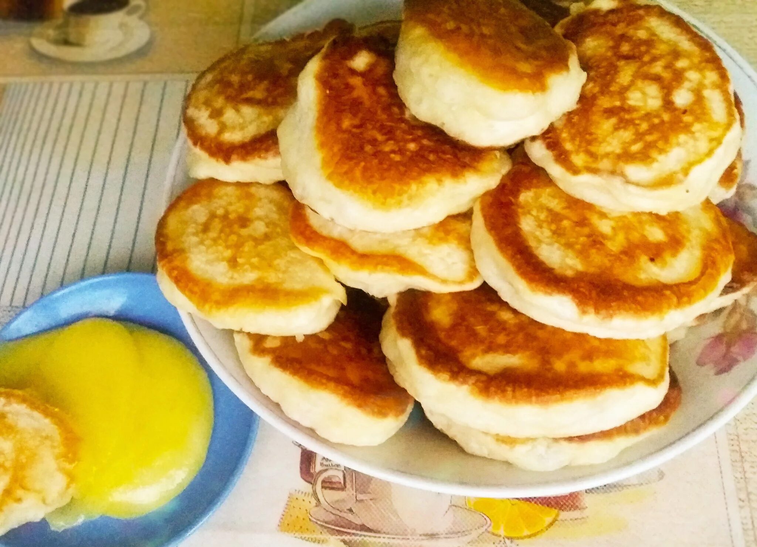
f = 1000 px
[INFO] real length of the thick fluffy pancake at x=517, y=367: 9.0 cm.
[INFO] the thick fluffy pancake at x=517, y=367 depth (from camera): 31.3 cm.
